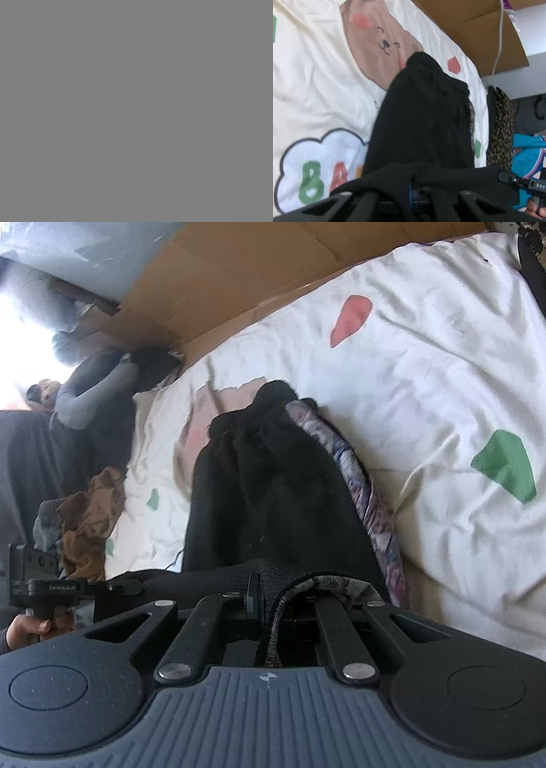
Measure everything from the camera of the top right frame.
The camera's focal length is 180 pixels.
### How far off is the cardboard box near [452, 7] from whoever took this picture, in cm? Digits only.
46.1

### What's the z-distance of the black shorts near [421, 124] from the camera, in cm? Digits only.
28.3

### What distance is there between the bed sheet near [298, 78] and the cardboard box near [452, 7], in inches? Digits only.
19.0

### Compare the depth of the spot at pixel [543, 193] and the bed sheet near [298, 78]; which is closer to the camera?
bed sheet near [298, 78]

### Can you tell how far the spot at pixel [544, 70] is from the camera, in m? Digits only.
0.529

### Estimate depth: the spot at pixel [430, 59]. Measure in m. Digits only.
0.305

